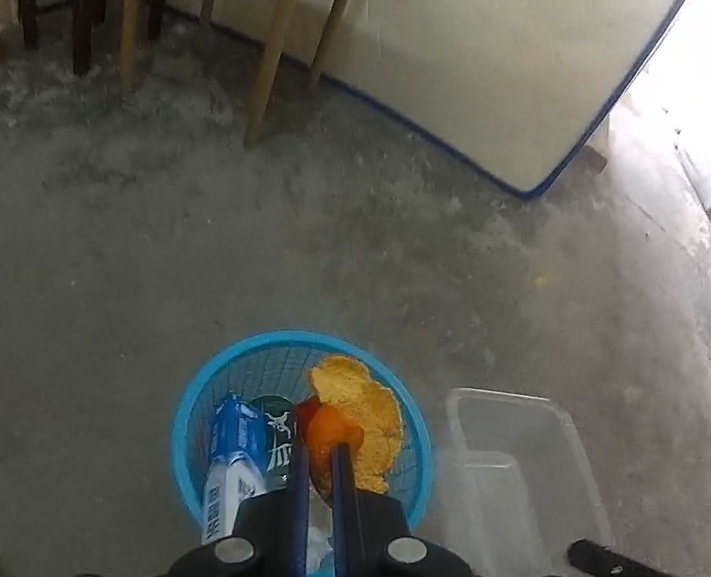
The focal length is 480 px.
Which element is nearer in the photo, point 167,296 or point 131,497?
point 131,497

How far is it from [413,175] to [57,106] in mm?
845

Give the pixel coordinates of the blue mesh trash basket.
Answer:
(188, 415)

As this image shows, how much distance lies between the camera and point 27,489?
1.491 ft

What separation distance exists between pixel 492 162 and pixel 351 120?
14.75 inches

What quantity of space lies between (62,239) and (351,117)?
75.9cm

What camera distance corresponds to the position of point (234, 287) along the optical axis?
743mm

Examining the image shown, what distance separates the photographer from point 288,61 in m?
1.239

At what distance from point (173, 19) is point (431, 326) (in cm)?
121.8

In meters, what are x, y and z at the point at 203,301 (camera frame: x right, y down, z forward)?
(-0.232, 0.017, 0.708)

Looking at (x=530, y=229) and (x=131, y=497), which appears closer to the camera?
(x=131, y=497)

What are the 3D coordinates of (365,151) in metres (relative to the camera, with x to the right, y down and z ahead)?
(0.025, -0.323, 1.094)

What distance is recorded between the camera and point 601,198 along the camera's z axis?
144.3 centimetres

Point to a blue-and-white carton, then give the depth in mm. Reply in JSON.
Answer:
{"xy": [231, 462], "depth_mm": 374}

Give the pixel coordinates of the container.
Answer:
(507,470)

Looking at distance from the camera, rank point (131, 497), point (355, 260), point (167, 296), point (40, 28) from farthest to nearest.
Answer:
1. point (40, 28)
2. point (355, 260)
3. point (167, 296)
4. point (131, 497)

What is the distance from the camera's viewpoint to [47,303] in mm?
615

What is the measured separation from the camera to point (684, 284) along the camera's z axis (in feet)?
4.494

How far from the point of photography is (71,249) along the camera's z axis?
0.685 meters

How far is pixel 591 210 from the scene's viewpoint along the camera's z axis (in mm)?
1357

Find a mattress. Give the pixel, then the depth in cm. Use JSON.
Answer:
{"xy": [593, 3], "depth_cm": 84.2}
